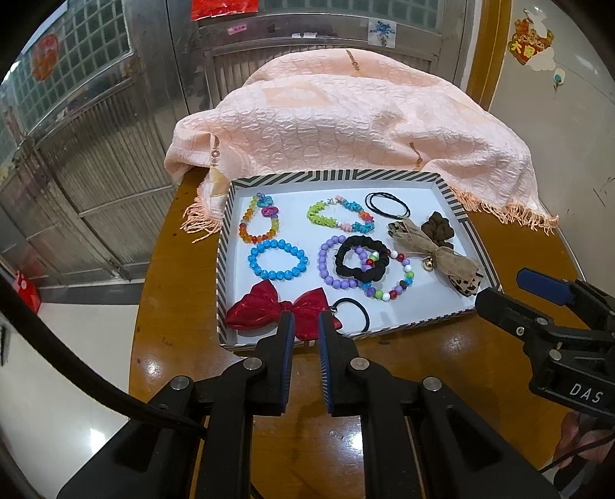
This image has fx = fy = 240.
Input: Given pixel (x=201, y=176) and pixel (x=248, y=381), return the one farther from the camera. Tell me briefly.
Output: The farther one is pixel (x=201, y=176).
Input: camera to pixel (x=292, y=316) longer than camera to pixel (x=248, y=91)? True or false?
Output: false
Input: Please tell me the depth of pixel (x=437, y=126) as seen from the camera. Round it. Tell me briefly.
Output: I'd estimate 12 inches.
Input: What depth would a depth sensor at the camera report for pixel (x=468, y=240)? Round it. Tell me briefly.
Output: Looks like 11 inches.
Input: What's the distance to pixel (x=373, y=188) from the camera position? Round it. Tell me briefly.
Output: About 14 inches from the camera.
